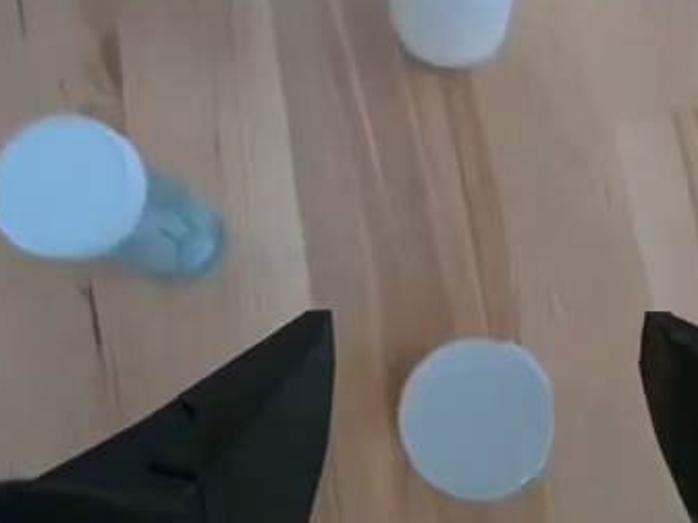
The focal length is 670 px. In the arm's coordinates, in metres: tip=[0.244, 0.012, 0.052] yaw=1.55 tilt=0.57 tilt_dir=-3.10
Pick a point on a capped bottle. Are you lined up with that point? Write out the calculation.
Capped bottle: pixel (472, 418)
Going straight down, the gripper lands at: (493, 338)
Gap right in the picture ≈ -0.004 m
Gap up in the picture ≈ -0.013 m
Picture right, in the arm's axes = (cos(yaw), sin(yaw)) = (cos(1.55), sin(1.55)) = (0.021, 1.000)
Picture up, in the arm's axes = (-sin(yaw), cos(yaw)) = (-1.000, 0.021)
Move = gap right · picture right + gap up · picture up = -0.004 · (0.021, 1.000) + (-0.013) · (-1.000, 0.021) = (0.013, -0.004) m
Target = tip + move = (0.244, 0.012) + (0.013, -0.004) = (0.257, 0.008) m
Length of the move = √(0.013² + (-0.004)²) = 0.014 m
Lined up (within 0.02 m)? 0.014 < 0.02, so yes
